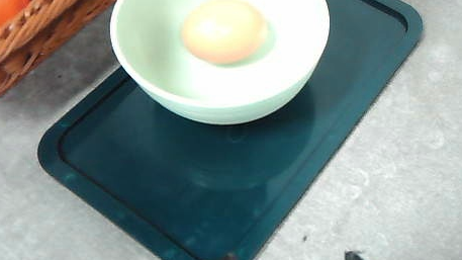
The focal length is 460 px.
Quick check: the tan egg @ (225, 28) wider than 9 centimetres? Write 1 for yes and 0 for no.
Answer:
0
